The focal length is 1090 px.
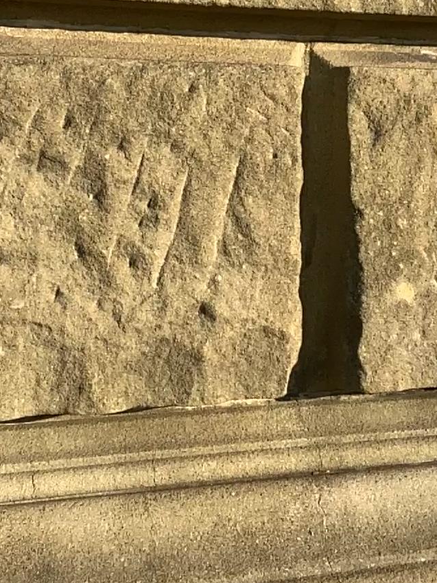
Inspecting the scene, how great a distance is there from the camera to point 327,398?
1.57 m

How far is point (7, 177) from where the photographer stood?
129 centimetres

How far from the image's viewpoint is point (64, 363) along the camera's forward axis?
1.34 meters

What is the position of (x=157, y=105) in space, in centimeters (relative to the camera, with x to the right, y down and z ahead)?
(-8, -23, 134)

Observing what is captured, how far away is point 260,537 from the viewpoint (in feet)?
4.75

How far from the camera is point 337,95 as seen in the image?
1.43 m

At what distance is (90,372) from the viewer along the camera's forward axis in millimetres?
1352

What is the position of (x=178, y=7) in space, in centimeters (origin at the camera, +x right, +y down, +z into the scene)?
(-5, -37, 138)

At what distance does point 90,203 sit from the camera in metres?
1.33

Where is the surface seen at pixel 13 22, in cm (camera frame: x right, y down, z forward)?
(-25, -33, 132)

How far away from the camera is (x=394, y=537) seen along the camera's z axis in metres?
1.50

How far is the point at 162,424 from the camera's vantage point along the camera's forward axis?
1490 mm
